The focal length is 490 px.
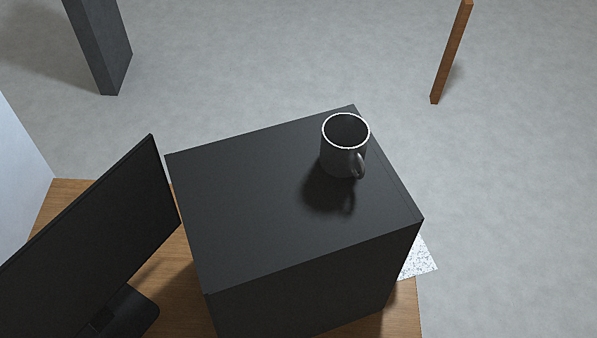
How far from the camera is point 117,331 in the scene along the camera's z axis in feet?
4.083

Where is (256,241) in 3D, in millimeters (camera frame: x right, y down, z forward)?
(-76, 133, 892)

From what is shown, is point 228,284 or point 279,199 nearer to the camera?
point 228,284

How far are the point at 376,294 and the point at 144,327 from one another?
1.958 ft

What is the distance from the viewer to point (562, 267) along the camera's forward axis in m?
2.155

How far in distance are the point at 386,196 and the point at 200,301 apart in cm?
63.4

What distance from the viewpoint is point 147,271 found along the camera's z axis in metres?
1.354

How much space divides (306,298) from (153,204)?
0.428 meters

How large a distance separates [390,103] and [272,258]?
2006mm

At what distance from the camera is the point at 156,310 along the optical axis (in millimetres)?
1280

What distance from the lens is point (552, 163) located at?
2500mm

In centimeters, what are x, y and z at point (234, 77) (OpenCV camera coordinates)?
(-36.8, -53.0, 282.0)

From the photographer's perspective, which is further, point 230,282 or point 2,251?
point 2,251

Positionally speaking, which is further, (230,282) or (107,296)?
(107,296)

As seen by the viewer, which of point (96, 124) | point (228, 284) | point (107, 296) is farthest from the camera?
point (96, 124)

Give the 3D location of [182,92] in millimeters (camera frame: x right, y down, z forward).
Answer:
(-648, -427, 2736)

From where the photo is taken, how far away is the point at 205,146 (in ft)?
3.354

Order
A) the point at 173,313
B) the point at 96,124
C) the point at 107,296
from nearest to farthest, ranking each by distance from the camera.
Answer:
1. the point at 107,296
2. the point at 173,313
3. the point at 96,124

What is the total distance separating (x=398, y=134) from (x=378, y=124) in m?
0.120

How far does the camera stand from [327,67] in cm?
288.9

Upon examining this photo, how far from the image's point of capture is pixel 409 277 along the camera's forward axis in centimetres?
136.2

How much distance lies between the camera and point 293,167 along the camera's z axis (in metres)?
0.994

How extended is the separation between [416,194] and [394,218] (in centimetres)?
148.8
